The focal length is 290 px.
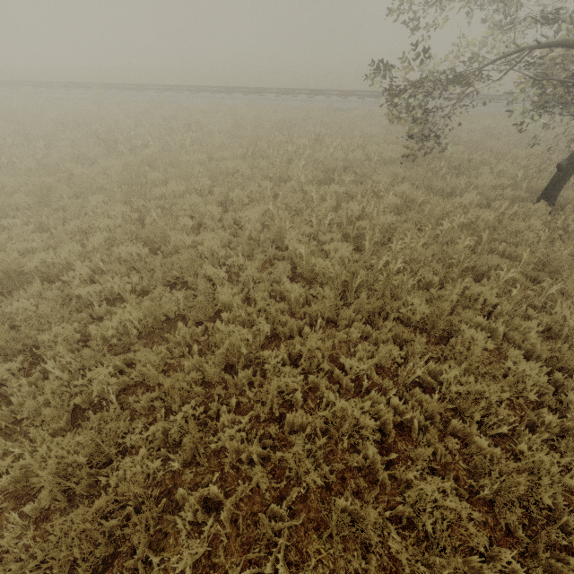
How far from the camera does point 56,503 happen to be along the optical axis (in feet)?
10.1

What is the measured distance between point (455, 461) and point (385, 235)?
16.9ft

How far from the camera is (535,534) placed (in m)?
3.07

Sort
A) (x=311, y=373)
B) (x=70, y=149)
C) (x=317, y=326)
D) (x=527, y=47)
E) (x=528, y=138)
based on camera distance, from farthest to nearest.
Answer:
(x=528, y=138), (x=70, y=149), (x=527, y=47), (x=317, y=326), (x=311, y=373)

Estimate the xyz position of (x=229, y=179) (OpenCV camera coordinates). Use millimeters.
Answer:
(-1842, -3413, 9141)

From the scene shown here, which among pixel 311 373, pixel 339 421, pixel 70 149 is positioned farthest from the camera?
pixel 70 149

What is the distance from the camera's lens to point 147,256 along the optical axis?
6.25 meters

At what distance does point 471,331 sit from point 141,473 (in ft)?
16.0

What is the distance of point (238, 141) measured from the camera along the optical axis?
12.4 m

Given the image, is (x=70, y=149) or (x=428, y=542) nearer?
(x=428, y=542)

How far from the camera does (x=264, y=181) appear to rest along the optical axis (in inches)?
353

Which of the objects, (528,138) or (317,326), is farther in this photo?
(528,138)

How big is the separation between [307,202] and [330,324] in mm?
4521

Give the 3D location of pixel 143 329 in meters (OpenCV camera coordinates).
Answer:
(-2.45, 0.73, 4.89)

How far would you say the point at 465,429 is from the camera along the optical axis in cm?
370

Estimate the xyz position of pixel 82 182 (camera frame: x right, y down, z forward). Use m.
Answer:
(-5.95, -3.05, 8.37)

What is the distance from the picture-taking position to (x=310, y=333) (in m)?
4.74

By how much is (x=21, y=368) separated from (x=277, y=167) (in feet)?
25.3

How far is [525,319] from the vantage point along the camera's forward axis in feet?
17.5

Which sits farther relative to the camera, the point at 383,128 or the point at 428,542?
the point at 383,128

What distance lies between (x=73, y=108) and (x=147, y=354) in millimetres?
19230

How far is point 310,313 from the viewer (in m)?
5.01
